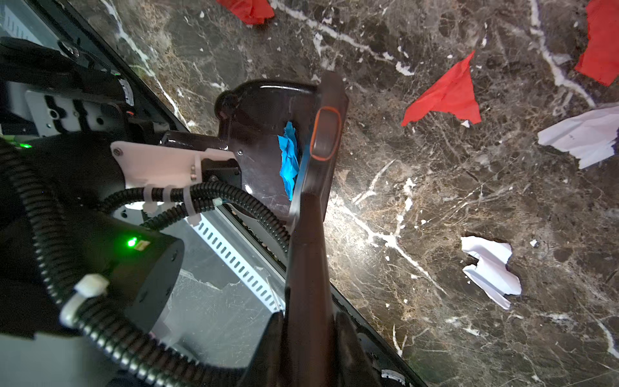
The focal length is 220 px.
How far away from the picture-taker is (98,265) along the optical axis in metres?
0.098

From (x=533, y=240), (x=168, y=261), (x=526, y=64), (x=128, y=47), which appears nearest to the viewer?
(x=168, y=261)

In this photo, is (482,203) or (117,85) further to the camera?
(117,85)

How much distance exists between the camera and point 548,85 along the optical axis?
205 mm

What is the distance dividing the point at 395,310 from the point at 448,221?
14.5 cm

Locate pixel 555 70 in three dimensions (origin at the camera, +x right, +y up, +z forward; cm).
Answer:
(22.9, 11.3, 20.1)

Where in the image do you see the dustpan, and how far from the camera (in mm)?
(258, 110), 245 mm

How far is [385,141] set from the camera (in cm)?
25.9

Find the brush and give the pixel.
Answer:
(323,133)

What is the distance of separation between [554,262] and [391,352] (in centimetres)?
23.6

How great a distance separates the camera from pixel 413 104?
0.772ft

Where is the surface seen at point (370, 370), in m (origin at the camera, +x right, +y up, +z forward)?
(0.018, -0.044, 0.061)

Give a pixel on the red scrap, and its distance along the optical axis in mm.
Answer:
[445,93], 226 mm

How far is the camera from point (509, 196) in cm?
23.9

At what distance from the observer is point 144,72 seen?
326 mm

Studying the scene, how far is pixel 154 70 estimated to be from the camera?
1.051ft

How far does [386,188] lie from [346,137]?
0.078 m

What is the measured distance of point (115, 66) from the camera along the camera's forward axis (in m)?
0.328

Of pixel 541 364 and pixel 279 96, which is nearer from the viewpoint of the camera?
pixel 279 96

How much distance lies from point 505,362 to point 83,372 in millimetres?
437
